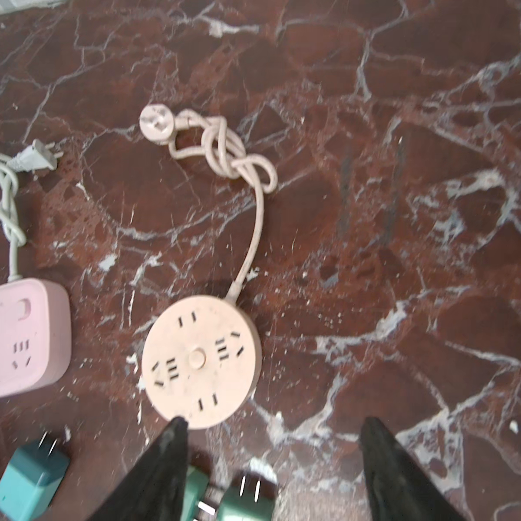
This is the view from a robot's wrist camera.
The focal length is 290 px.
### Quick check: is the teal plugs within 44 cm of the fingertips on the gripper, as the crow flies?
yes

### In the photo, is the round socket disc right or left of the teal plugs?
right

### Does going left move the gripper toward the green plug?
yes

### Toward the round socket disc in the image: is the teal plugs moved up or down?
up

